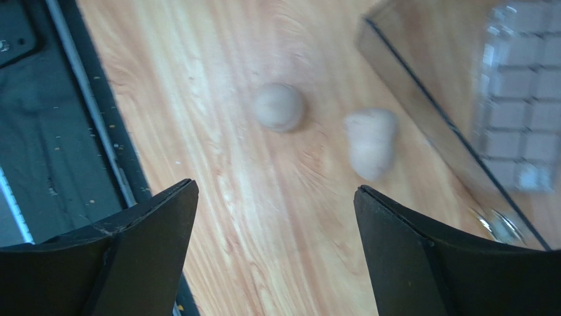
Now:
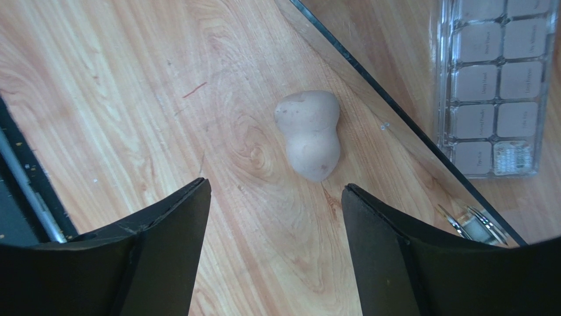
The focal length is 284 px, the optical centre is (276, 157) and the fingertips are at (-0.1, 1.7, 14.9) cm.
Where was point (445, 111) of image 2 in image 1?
[481, 133]
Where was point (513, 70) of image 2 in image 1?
[542, 108]
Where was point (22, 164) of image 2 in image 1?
[112, 143]
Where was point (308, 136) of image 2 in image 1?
[371, 143]
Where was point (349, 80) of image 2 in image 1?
[405, 101]
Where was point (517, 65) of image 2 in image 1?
[545, 105]
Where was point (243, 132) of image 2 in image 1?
[310, 135]
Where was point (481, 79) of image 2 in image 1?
[514, 111]
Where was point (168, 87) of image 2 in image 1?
[251, 92]
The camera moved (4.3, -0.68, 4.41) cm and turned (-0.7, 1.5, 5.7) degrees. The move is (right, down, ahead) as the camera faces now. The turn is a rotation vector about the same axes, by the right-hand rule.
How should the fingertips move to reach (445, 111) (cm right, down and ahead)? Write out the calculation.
Match in image 1: (481, 133)
Lens distortion: small
Without the rotation = (481, 133) rotated by (0.7, -1.5, -5.7) degrees = (467, 110)
Parallax in x = 467 − 445 = 22 px
Pixels from centre = 467 − 276 = 191 px
Depth = (focal length × move right − pixels from centre × move ahead) ÷ parallax = (284 × 4.3 − 191 × 4.41) ÷ 22 = (1221.2 − 842.31) ÷ 22 = 378.89 ÷ 22 = 17.2 cm
Right of the camera ≈ 10.4 cm
Down from the camera ≈ -2.8 cm
Offset = (right, down, depth) − fingertips = (10.4, -2.8, 17.2) − (-0.1, 1.7, 14.9) = (10.5, -4.5, 2.3) cm
Is that point where the fingertips would close? no
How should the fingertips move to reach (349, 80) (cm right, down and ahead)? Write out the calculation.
Match in image 1: (405, 101)
Lens distortion: small
Without the rotation = (405, 101) rotated by (0.7, -1.5, -5.7) degrees = (390, 86)
Parallax in x = 390 − 349 = 41 px
Pixels from centre = 390 − 276 = 114 px
Depth = (focal length × move right − pixels from centre × move ahead) ÷ parallax = (284 × 4.3 − 114 × 4.41) ÷ 41 = (1221.2 − 502.74) ÷ 41 = 718.46 ÷ 41 = 17.5 cm
Right of the camera = (x − centre x) × depth ÷ focal length = (349 − 276) × 17.5 ÷ 284 = 4.5 cm
Down from the camera = (y − centre y) × depth ÷ focal length = (80 − 157) × 17.5 ÷ 284 = -4.7 cm
Offset = (right, down, depth) − fingertips = (4.5, -4.7, 17.5) − (-0.1, 1.7, 14.9) = (4.6, -6.4, 2.6) cm
Is that point where the fingertips would close? no
